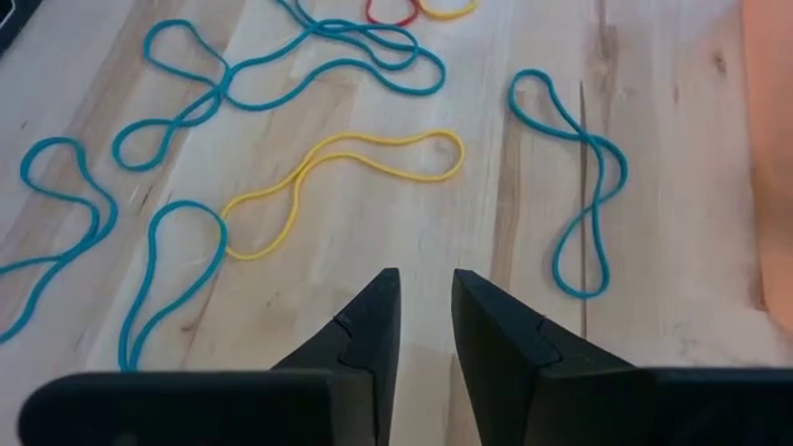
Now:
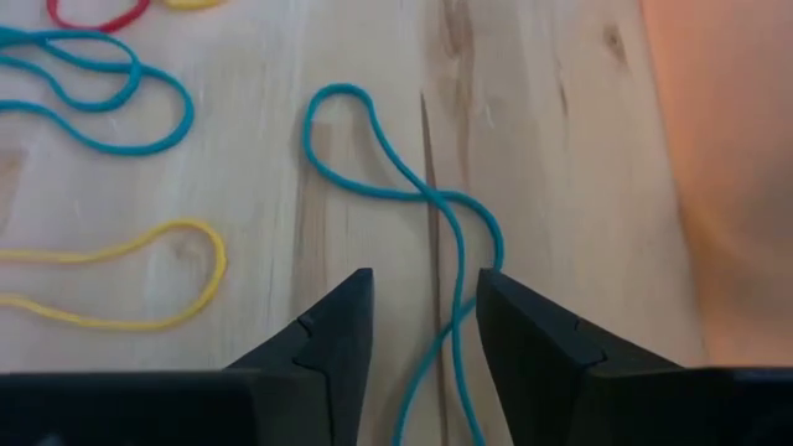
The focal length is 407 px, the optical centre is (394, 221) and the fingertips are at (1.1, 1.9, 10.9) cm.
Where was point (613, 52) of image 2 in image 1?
[717, 68]
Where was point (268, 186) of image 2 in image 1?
[487, 121]
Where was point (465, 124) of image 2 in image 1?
[608, 101]
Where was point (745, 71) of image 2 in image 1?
out of view
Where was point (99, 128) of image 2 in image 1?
[393, 78]
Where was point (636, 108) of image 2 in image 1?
[729, 105]
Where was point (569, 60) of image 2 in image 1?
[684, 71]
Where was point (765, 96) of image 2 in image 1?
out of view
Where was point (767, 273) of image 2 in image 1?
out of view
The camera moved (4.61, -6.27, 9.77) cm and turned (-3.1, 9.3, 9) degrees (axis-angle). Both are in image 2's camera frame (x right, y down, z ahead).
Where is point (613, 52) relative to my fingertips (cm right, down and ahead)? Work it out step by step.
Same point in image 1: (717, 68)
Lens distortion: small
Corrected for the turn = (717, 68) rotated by (3.1, -9.3, -9) degrees = (601, 19)
Shift in y = 19 − 52 = -33 px
Pixels from centre = 19 − 221 = -202 px
Depth = (focal length × move down − pixels from centre × move ahead) / shift = (407 × (-6.27) − (-202) × 9.77) / (-33) = (-2551.89 − (-1973.54)) / (-33) = -578.35 / (-33) = 17.5 cm
Right of the camera ≈ 9.5 cm
Down from the camera ≈ -7.4 cm
Offset = (right, down, depth) − fingertips = (9.5, -7.4, 17.5) − (1.1, 1.9, 10.9) = (8.4, -9.3, 6.6) cm
Between the fingers? no
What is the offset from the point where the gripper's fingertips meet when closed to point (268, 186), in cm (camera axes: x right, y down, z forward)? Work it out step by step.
Same point in image 1: (487, 121)
Lens distortion: small
Corrected for the turn = (487, 121) rotated by (3.1, -9.3, -9) degrees = (402, 91)
Shift in x = 402 − 268 = 134 px
Pixels from centre = 402 − 394 = 8 px
Depth = (focal length × move right − pixels from centre × move ahead) / shift = (407 × 4.61 − 8 × 9.77) / 134 = (1876.27 − 78.16) / 134 = 1798.11 / 134 = 13.4 cm
Right of the camera = (x − centre x) × depth / focal length = (268 − 394) × 13.4 / 407 = -4.1 cm
Down from the camera = (y − centre y) × depth / focal length = (186 − 221) × 13.4 / 407 = -1.2 cm
Offset = (right, down, depth) − fingertips = (-4.1, -1.2, 13.4) − (1.1, 1.9, 10.9) = (-5.2, -3.1, 2.5) cm
Between the fingers? no
